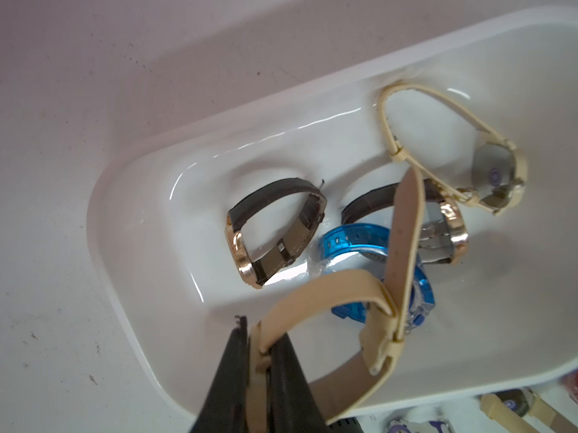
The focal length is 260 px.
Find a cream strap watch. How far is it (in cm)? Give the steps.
Pixel: (500, 164)
Edges: (377, 100), (523, 192)
Size in pixels = sqrt((523 - 377)**2 + (192 - 100)**2) = 173 px
Real size ~ 9.3 cm
Depth = focal length * real size / size in pixels = 260 * 9.3 / 173 = 14.0 cm
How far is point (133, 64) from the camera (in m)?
0.164
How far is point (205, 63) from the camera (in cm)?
16.1
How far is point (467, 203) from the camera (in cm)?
15.5
